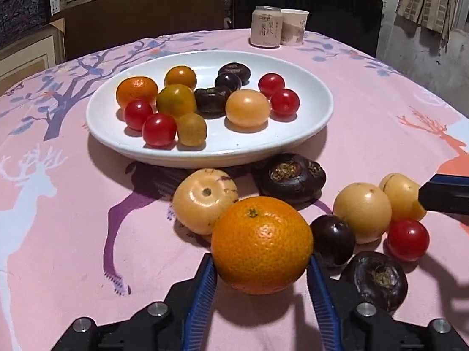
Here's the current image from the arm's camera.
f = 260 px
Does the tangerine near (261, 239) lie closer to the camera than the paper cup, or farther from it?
closer

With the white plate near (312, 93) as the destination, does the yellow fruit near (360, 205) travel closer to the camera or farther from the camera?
farther

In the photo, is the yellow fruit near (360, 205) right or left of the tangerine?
right

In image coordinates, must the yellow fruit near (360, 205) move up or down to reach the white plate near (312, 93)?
up

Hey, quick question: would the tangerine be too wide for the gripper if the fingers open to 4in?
Nope

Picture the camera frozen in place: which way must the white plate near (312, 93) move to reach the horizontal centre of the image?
left

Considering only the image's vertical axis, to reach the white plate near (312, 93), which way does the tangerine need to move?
up

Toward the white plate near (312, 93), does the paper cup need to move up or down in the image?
down

